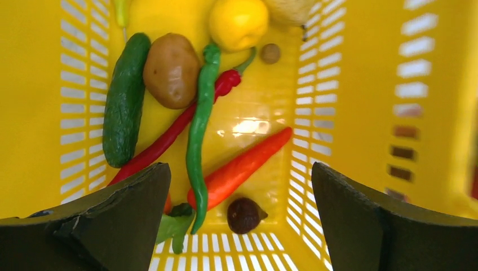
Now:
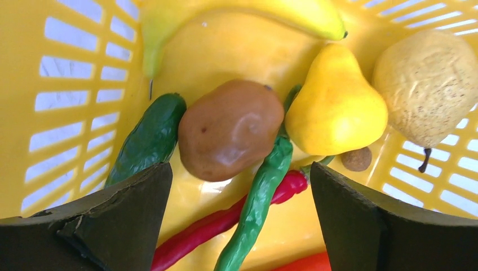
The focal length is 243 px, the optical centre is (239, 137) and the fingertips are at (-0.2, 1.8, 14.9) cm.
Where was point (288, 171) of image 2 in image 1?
[224, 70]
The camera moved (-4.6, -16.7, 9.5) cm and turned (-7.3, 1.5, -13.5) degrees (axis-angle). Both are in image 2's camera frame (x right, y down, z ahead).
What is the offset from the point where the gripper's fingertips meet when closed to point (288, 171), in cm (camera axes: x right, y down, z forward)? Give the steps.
In image 1: (224, 70)
Lens distortion: small
Corrected for the turn = (224, 70) rotated by (7.3, -1.5, 13.5) degrees = (237, 33)
Parallax in y = 33 - 171 = -138 px
Pixels from centre = 33 - 137 = -104 px
Depth = (focal length * move down - pixels from centre * move ahead) / parallax = (243 * (-16.7) - (-104) * 9.5) / (-138) = (-4058.1 - (-988)) / (-138) = -3070.1 / (-138) = 22.2 cm
Right of the camera = (x - centre x) * depth / focal length = (288 - 239) * 22.2 / 243 = 4.5 cm
Down from the camera = (y - centre y) * depth / focal length = (171 - 137) * 22.2 / 243 = 3.1 cm
Offset = (right, down, depth) - fingertips = (4.5, 3.1, 22.2) - (-0.2, 1.8, 14.9) = (4.7, 1.3, 7.3) cm
Between the fingers? no
